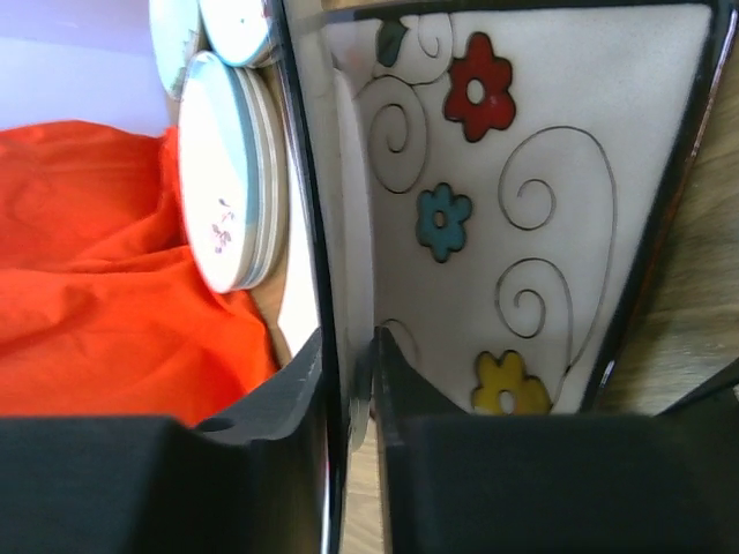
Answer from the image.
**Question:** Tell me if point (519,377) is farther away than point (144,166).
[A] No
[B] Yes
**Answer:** A

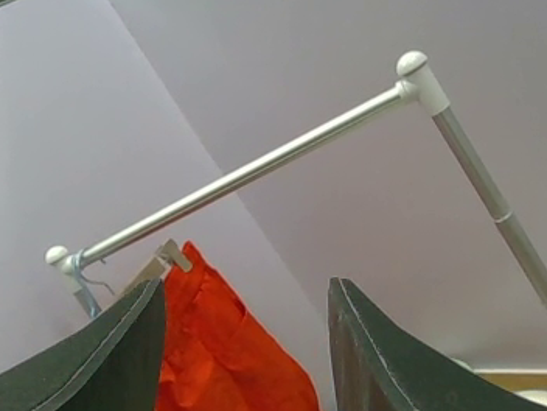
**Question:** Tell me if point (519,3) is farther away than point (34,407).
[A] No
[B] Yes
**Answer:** B

